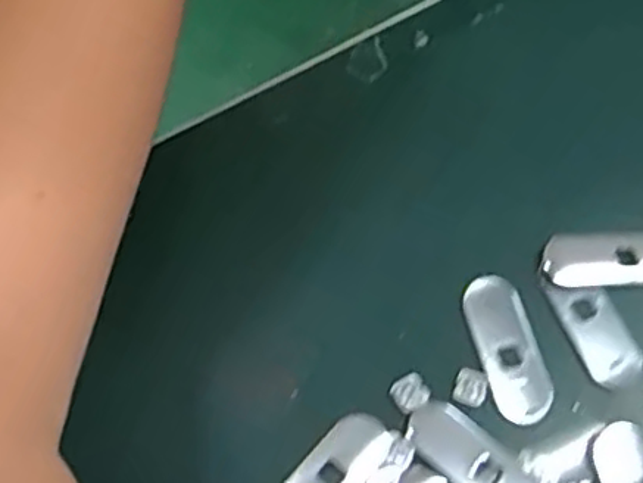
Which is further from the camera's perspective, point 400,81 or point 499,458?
point 400,81

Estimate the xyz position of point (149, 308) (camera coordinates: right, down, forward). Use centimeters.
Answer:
(-5.8, 2.3, 28.4)

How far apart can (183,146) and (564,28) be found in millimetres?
164

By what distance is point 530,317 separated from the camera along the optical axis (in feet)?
0.975

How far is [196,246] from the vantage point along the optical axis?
0.294m

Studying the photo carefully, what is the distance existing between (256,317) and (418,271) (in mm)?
60

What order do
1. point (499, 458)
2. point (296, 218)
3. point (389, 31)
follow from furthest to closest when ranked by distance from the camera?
point (389, 31) > point (296, 218) > point (499, 458)

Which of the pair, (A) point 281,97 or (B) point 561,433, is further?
(A) point 281,97

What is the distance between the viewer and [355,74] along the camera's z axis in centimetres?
33.2

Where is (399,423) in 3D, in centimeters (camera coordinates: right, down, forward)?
(2.5, 5.9, 27.8)

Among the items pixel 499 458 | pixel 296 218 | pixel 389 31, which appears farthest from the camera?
pixel 389 31

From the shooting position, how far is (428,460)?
0.274 meters

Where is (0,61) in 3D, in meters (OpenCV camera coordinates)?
(-0.090, -0.051, 0.235)

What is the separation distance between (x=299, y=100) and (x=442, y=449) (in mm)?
139

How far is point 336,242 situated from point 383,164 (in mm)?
37

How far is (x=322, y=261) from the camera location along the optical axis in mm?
300

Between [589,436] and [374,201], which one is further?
[374,201]

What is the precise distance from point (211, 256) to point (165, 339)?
0.108ft

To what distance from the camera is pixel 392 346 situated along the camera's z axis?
0.945ft

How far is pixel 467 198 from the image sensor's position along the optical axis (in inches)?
12.38

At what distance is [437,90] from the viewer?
33.3cm

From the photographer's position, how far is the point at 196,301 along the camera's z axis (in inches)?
11.31

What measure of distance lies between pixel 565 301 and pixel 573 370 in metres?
0.025
